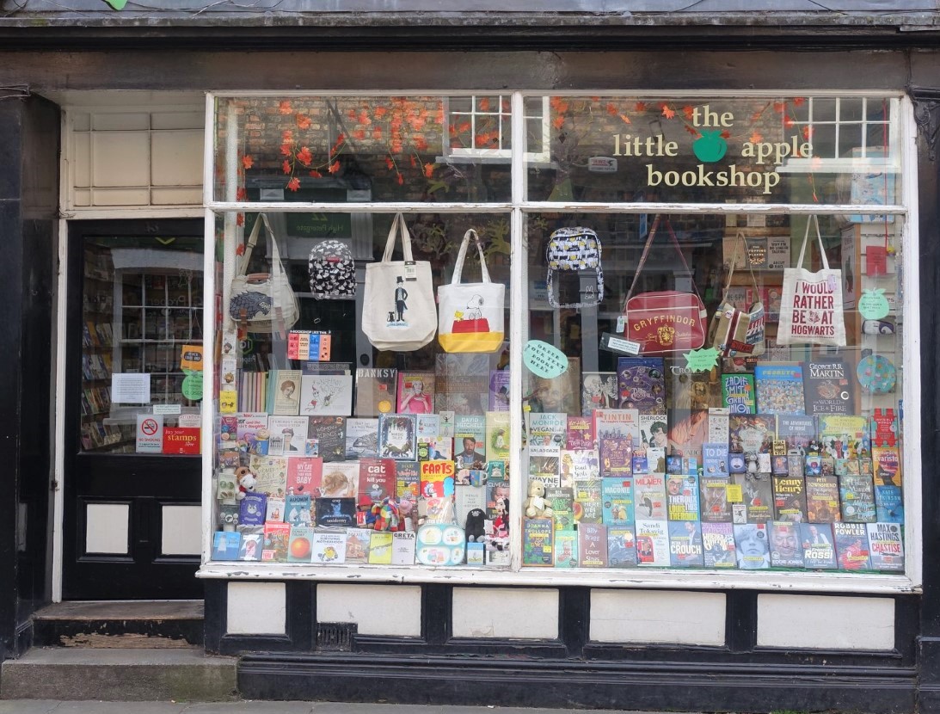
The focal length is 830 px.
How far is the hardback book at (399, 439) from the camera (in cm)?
575.0
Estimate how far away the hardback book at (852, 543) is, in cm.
539.8
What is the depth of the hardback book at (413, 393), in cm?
576.2
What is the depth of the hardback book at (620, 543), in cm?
550.4
